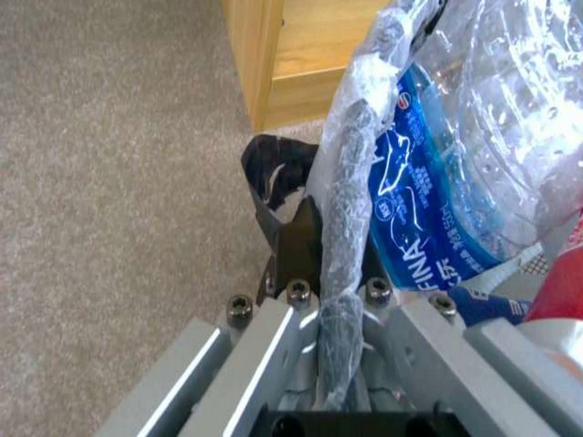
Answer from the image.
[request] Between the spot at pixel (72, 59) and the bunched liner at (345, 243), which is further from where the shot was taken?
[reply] The spot at pixel (72, 59).
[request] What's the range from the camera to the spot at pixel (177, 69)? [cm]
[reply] Maybe 46.4 centimeters.
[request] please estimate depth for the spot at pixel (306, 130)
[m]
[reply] I'd say 0.483 meters.
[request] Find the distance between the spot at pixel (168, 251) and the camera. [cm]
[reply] About 38.6 centimeters from the camera.
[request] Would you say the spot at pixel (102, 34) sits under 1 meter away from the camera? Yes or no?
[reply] Yes.
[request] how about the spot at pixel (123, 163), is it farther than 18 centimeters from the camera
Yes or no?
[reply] Yes.
